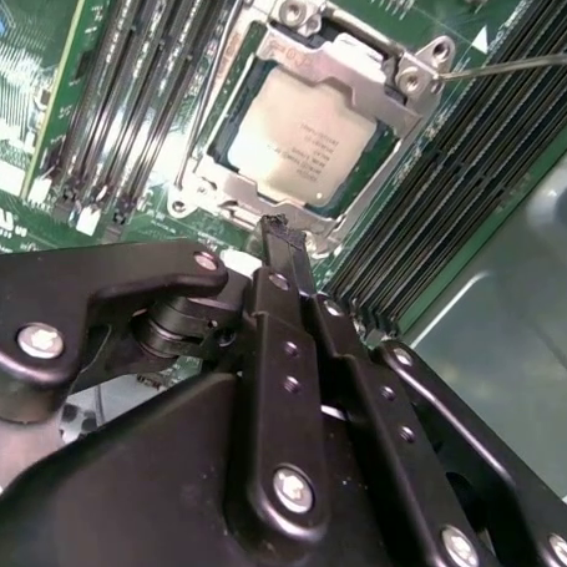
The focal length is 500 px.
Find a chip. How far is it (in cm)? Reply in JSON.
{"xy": [302, 138], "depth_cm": 17.5}
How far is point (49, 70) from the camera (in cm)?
17.4
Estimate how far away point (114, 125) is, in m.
0.179
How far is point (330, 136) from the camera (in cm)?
17.4
